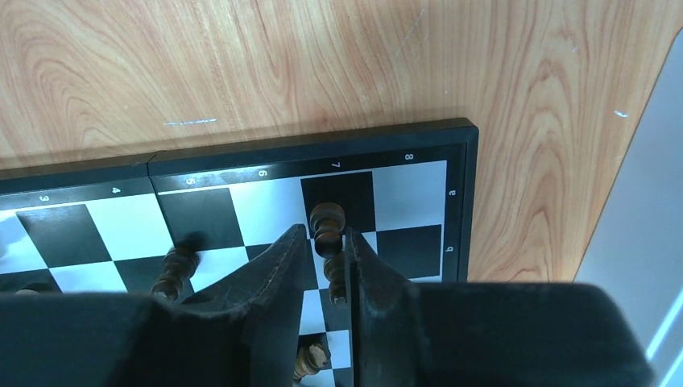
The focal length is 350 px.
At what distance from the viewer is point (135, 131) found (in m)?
0.155

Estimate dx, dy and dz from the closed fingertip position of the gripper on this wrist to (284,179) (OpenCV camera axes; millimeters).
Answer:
(-17, -23, 2)

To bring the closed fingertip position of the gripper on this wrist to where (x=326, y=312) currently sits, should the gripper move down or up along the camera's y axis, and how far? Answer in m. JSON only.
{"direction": "down", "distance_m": 0.047}

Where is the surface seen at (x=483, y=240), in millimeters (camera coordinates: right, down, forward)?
(81, 27, 191)

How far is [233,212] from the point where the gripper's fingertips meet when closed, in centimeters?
4.3

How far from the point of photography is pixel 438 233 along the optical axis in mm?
168

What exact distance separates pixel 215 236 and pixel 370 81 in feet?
0.329

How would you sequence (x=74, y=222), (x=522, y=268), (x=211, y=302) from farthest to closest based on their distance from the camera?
(x=522, y=268)
(x=74, y=222)
(x=211, y=302)

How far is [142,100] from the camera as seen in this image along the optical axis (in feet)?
0.489

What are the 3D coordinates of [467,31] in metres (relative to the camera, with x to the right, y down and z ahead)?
(0.054, -0.066, 0.143)

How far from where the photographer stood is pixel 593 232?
0.193 m

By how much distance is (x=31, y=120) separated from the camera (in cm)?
15.1

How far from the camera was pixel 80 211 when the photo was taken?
0.504 feet

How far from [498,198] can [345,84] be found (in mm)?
99

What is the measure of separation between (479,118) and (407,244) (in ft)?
0.224

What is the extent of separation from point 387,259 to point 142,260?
4.71 inches

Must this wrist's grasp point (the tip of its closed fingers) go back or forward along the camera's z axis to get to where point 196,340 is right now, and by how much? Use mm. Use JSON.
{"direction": "back", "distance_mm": 102}

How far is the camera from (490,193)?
7.01 inches

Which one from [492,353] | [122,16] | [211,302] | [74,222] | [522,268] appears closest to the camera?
[492,353]

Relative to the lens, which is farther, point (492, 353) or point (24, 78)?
point (24, 78)

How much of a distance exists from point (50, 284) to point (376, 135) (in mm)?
175

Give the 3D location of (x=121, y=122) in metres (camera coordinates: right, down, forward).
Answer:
(-0.097, -0.031, 0.153)

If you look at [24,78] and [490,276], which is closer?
[24,78]

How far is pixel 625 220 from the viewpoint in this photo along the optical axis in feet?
0.562

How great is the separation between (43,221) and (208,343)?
15.5 centimetres

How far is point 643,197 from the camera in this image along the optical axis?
0.529 feet
